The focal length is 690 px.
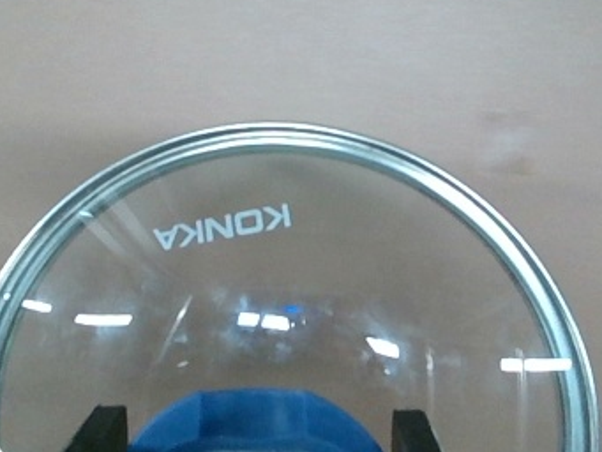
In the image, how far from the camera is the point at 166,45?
299 mm

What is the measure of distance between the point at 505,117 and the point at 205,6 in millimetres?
143

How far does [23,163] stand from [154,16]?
3.55 inches

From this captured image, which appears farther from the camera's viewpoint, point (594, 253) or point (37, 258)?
point (594, 253)

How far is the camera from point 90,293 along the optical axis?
190 mm

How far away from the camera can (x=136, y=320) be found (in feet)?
0.652

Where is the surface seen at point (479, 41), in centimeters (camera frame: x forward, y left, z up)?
(29.9, -7.9, 8.2)

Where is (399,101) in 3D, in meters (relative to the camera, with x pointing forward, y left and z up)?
(0.305, -0.044, 0.056)

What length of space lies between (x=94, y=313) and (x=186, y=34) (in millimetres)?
152

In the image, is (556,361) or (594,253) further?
(594,253)

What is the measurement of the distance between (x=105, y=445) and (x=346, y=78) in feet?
0.672

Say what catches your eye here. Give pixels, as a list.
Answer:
- lid (279,278)

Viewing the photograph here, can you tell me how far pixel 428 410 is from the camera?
0.711 feet

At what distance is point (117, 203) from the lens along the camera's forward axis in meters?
0.185

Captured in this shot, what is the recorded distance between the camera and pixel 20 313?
17.4cm

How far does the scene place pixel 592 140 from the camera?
1.016 feet

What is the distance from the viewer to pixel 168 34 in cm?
29.8

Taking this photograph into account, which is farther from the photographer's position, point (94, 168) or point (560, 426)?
point (94, 168)
